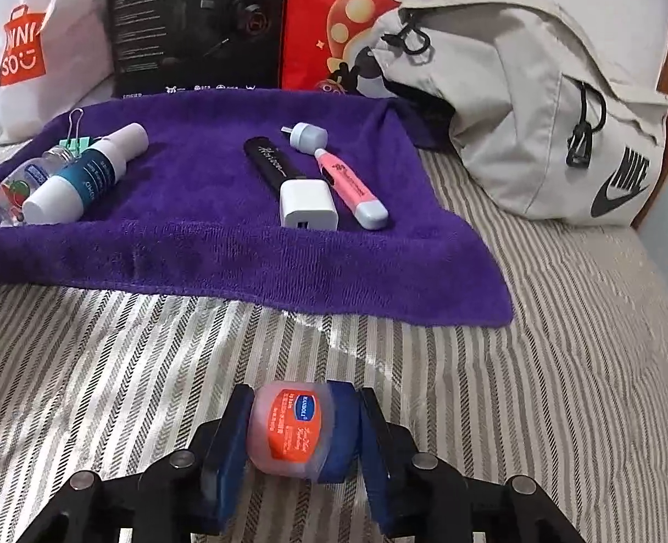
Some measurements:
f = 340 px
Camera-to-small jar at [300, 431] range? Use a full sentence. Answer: Seen from the camera, the small jar at [300, 431] lies at a depth of 95 mm.
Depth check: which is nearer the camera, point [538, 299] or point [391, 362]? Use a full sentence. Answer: Between point [538, 299] and point [391, 362], the one closer to the camera is point [391, 362].
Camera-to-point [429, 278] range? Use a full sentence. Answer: The estimated depth of point [429, 278] from the camera is 140 mm.
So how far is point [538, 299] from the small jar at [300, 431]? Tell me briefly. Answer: Straight-line distance, point [538, 299] to the small jar at [300, 431]: 167 mm.
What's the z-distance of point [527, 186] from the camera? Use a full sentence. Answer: From the viewpoint of this photo, point [527, 186] is 221 mm away.
